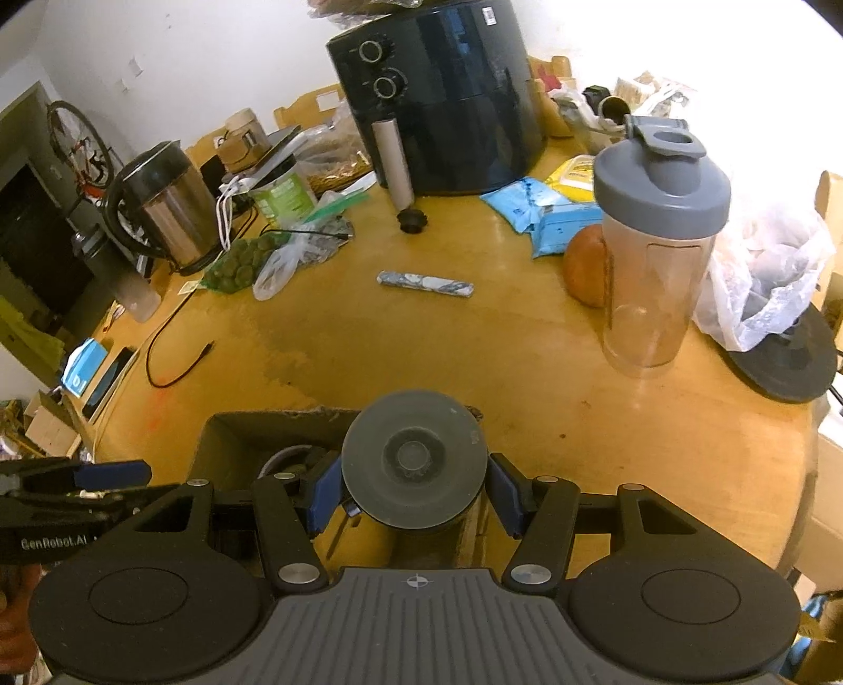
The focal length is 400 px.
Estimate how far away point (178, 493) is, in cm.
7.8
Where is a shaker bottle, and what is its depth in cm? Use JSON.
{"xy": [100, 255], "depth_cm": 52.1}
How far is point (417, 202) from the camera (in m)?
0.56
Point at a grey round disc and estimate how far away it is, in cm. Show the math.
Location: (414, 450)
Opposite edges: (345, 483), (482, 437)
Size in the image = √((482 - 345)² + (483 - 437)²) = 145 px
True size ≈ 4.8 cm
Distance = focal length × true size / size in the image = 400 × 4.8 / 145 = 13.2 cm
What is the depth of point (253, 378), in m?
0.43
